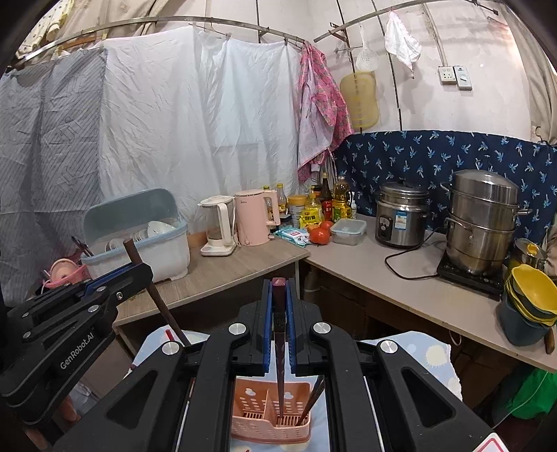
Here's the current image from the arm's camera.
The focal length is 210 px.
- What's the depth of the blue patterned cloth located at <428, 362> in this frame (mm)? Roughly is fine. Answer in a sentence.
- The scene depth at the blue patterned cloth located at <428, 362> is 323mm.
- depth check: the spot at <387, 167> vs the spot at <382, 261>, which is farther
Answer in a sentence.
- Seen from the camera, of the spot at <387, 167> and the spot at <382, 261> the further one is the spot at <387, 167>.
- Find the depth of the spot at <338, 98>. Report lengths in mm. Roughly is fine. Answer in a sentence.
- The image puts the spot at <338, 98> at a depth of 1109mm.
- Depth estimate for the spot at <379, 233>, please. Report lengths in mm. Roughly is fine. Answer in a sentence.
- The range from the camera to the spot at <379, 233> is 882mm.
- Less than 2000mm between the lens and the spot at <295, 165>? Return a boolean.
- True
- Find the depth of the spot at <363, 146>. Report lengths in mm. Roughly is fine. Tell me briefly.
- The spot at <363, 146> sits 1135mm from the camera.
